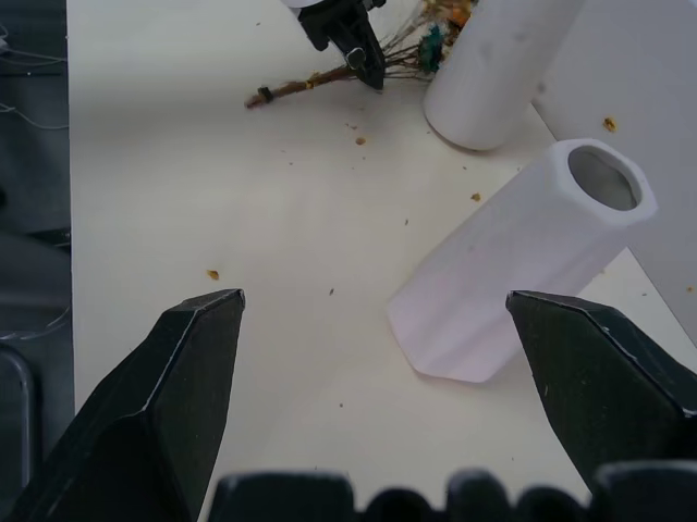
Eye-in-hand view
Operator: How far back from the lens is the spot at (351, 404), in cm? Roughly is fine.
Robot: About 24cm from the camera.
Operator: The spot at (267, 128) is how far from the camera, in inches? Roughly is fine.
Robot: It's 13in away.
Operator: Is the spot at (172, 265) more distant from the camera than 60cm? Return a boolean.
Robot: false
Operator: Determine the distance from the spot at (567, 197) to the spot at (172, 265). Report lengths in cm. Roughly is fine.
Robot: I'd say 21cm.
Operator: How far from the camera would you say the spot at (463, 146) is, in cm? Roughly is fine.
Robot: 36cm from the camera.
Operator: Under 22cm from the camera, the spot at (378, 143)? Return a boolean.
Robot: false
